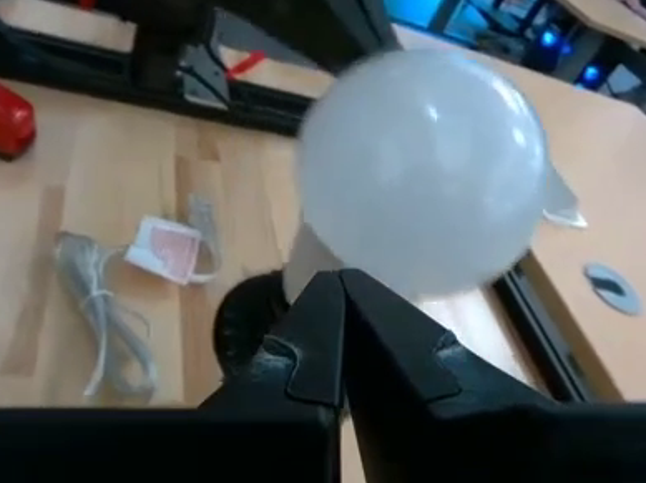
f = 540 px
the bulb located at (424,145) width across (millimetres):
54
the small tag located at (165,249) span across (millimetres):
53
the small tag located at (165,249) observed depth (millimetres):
433
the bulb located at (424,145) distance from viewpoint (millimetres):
110
